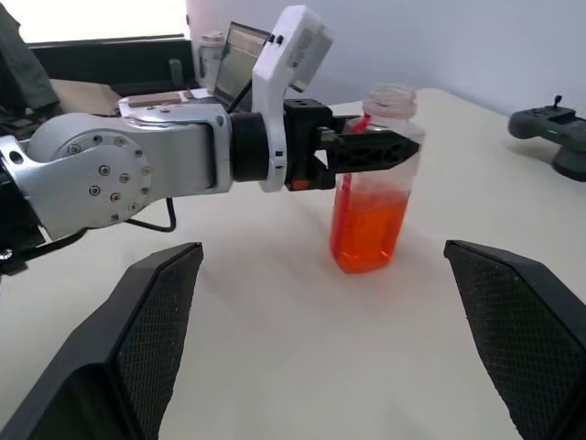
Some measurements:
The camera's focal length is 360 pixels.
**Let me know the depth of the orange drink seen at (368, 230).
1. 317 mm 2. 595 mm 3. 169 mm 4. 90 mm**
1.

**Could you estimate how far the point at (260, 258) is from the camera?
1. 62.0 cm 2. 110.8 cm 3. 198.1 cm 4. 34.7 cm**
4.

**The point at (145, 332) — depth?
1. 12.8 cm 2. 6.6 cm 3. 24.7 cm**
2.

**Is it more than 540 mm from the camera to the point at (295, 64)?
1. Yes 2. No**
2.

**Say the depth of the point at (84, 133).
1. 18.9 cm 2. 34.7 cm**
1.

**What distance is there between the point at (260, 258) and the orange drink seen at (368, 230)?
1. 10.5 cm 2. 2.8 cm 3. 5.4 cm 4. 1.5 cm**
1.

